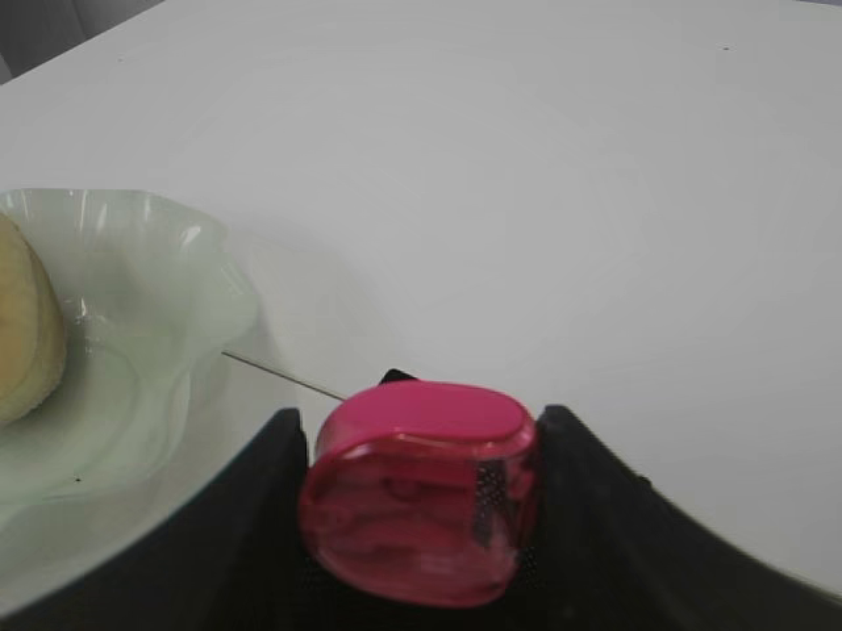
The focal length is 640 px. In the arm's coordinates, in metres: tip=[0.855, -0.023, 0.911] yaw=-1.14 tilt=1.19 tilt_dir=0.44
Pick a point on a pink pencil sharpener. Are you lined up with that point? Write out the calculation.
Pink pencil sharpener: at (420, 498)
Where the gripper would land if lowered straight down: (417, 425)
Gap right in the picture ≈ 0.000 m
Gap up in the picture ≈ -0.019 m
Picture right, in the arm's axes = (cos(yaw), sin(yaw)) = (cos(-1.14), sin(-1.14)) = (0.418, -0.909)
Picture up, in the arm's axes = (-sin(yaw), cos(yaw)) = (0.909, 0.418)
Move = gap right × picture right + gap up × picture up = 0.000 × (0.418, -0.909) + (-0.019) × (0.909, 0.418) = (-0.017, -0.008) m
New position = tip + move = (0.855, -0.023) + (-0.017, -0.008) = (0.838, -0.031) m
Distance to move = √((-0.017)² + (-0.008)²) = 0.019 m
Lined up (within 0.02 m)? 0.019 < 0.02, so yes
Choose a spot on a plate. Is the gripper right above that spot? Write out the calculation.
Plate: at (146, 393)
Where the gripper would land if lowered straight down: (417, 425)
Gap right in the picture ≈ -0.134 m
Gap up in the picture ≈ 0.120 m
Picture right, in the arm's axes = (cos(yaw), sin(yaw)) = (cos(-1.14), sin(-1.14)) = (0.418, -0.909)
Picture up, in the arm's axes = (-sin(yaw), cos(yaw)) = (0.909, 0.418)
Move = gap right × picture right + gap up × picture up = -0.134 × (0.418, -0.909) + 0.120 × (0.909, 0.418) = (0.053, 0.172) m
New position = tip + move = (0.855, -0.023) + (0.053, 0.172) = (0.908, 0.149) m
Distance to move = √(0.053² + 0.172²) = 0.180 m
Lined up (within 0.02 m)? 0.180 ≥ 0.02, so no
